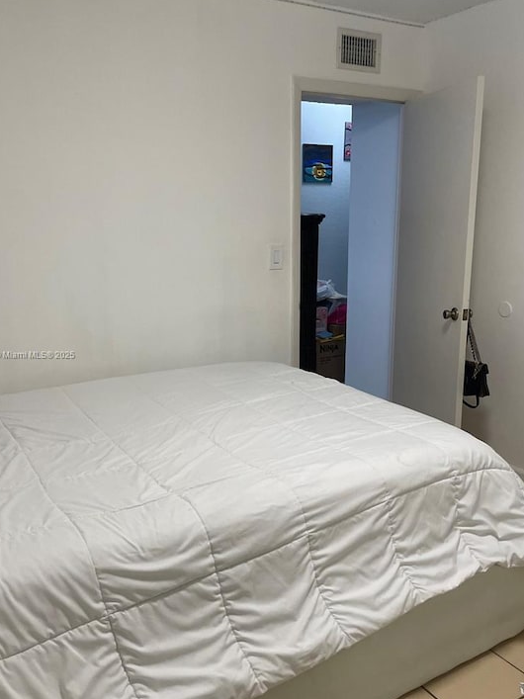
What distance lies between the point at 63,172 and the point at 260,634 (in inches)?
80.8

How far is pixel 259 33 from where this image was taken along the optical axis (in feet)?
9.95

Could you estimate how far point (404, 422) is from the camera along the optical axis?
2170 millimetres

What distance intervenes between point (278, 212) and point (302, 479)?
1858 millimetres

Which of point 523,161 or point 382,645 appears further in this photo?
point 523,161

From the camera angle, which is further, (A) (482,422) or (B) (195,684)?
(A) (482,422)

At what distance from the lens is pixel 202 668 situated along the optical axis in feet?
4.65

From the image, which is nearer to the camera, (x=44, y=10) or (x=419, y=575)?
(x=419, y=575)

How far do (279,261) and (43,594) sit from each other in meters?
2.27

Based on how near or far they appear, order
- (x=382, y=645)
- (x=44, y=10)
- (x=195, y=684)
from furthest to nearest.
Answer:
(x=44, y=10), (x=382, y=645), (x=195, y=684)

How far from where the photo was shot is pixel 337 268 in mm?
5327

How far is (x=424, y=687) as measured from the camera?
1.91m

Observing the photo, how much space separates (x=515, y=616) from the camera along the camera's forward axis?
82.1 inches

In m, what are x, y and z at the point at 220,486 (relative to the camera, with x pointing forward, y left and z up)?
(1.66, 0.11, -0.36)

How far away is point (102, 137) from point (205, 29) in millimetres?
716

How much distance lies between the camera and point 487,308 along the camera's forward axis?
3.35m

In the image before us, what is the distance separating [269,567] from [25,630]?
58 cm

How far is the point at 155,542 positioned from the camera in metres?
1.45

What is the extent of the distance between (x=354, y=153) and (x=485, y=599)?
2.99 meters

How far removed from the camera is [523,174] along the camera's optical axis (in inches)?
121

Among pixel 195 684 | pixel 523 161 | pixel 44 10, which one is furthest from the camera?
pixel 523 161

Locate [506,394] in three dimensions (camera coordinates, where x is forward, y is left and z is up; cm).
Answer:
(330, -129, -24)

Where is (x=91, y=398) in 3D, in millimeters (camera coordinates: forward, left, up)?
(2490, 676, -196)
